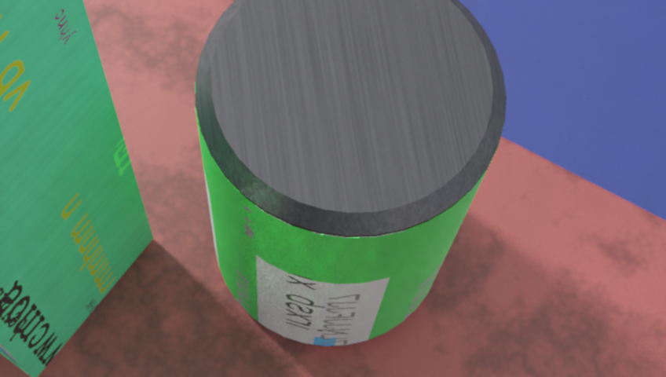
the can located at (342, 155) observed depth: 9.5 inches
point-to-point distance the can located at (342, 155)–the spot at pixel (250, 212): 1.0 inches
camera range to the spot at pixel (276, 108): 9.6 inches
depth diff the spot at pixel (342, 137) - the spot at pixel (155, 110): -4.8 inches
